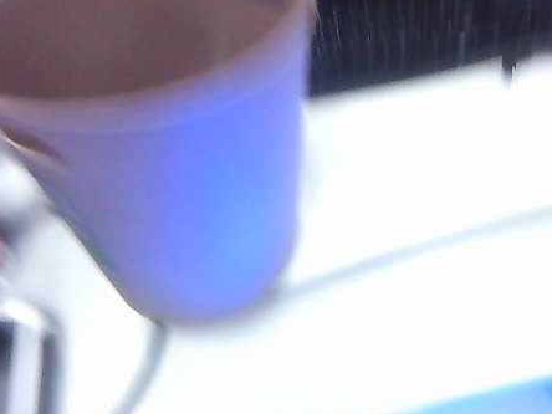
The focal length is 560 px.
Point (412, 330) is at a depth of 50.0 cm.
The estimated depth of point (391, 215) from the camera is 51.8 cm.
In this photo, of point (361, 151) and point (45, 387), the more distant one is point (361, 151).
